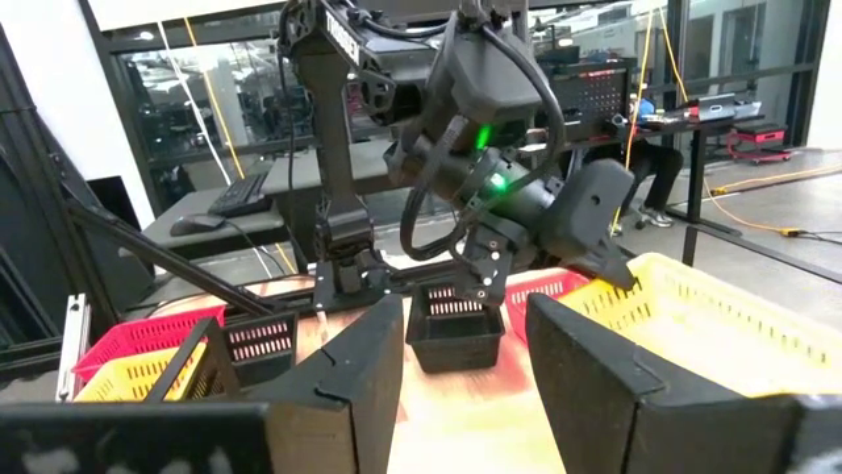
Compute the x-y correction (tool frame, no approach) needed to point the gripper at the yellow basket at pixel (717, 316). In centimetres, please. right: 22.9; down: 13.2
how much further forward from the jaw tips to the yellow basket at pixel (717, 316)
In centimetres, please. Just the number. 21.5
